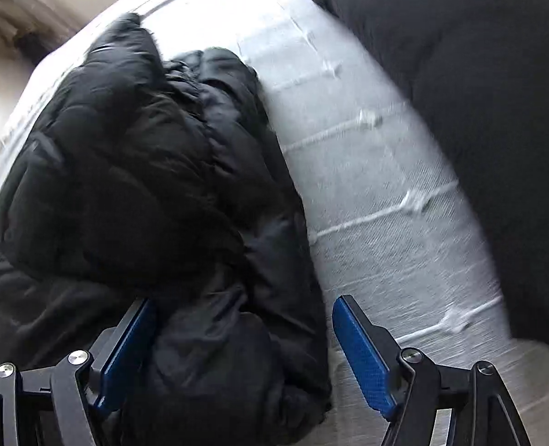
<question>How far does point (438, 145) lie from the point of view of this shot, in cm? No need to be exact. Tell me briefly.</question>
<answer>17 cm.</answer>
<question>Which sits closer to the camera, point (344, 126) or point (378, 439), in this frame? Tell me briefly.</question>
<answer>Point (378, 439) is closest.</answer>
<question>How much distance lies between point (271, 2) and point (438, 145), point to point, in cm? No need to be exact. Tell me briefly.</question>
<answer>They're about 35 cm apart.</answer>
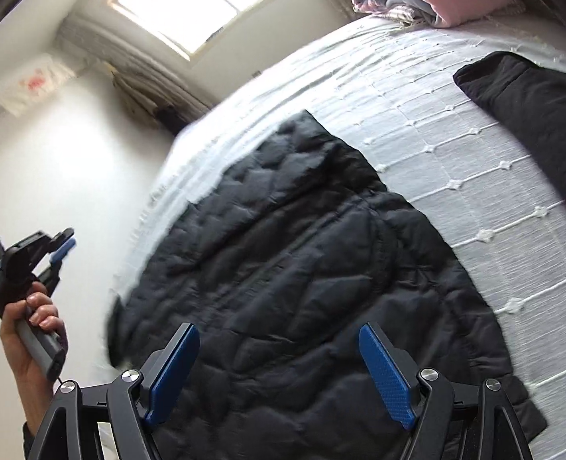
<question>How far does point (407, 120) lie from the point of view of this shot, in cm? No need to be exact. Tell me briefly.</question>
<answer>31 cm.</answer>
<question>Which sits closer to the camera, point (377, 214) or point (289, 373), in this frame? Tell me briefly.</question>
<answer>Point (289, 373) is closest.</answer>
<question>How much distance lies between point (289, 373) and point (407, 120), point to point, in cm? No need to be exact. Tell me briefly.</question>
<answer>They're about 36 cm apart.</answer>
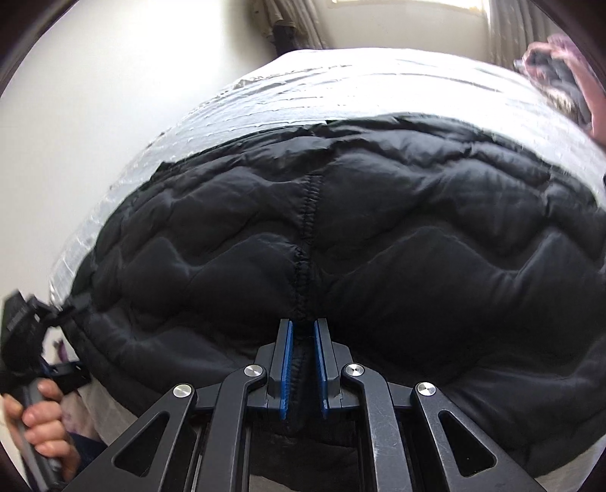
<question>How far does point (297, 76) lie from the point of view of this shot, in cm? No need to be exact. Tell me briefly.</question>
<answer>57 cm.</answer>
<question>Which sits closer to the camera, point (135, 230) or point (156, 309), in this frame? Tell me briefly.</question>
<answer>Point (156, 309) is closest.</answer>
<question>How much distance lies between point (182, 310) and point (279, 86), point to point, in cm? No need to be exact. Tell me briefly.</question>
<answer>They're about 68 cm apart.</answer>
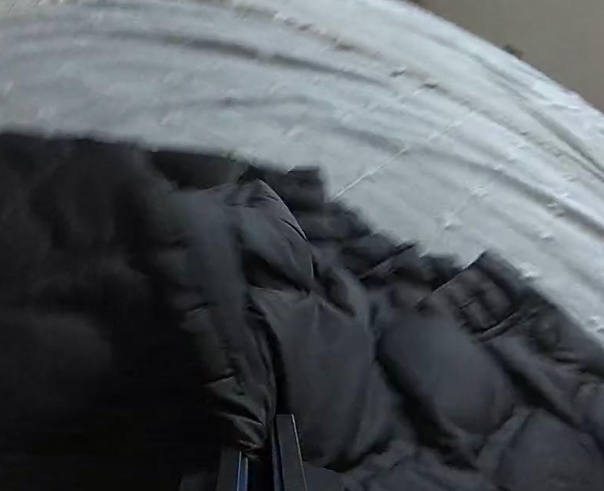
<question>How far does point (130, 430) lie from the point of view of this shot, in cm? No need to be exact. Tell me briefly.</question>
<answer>14 cm.</answer>
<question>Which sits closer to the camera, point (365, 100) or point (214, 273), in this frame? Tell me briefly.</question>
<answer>Point (214, 273) is closest.</answer>
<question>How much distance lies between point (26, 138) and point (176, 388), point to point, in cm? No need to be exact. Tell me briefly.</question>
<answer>They're about 18 cm apart.</answer>
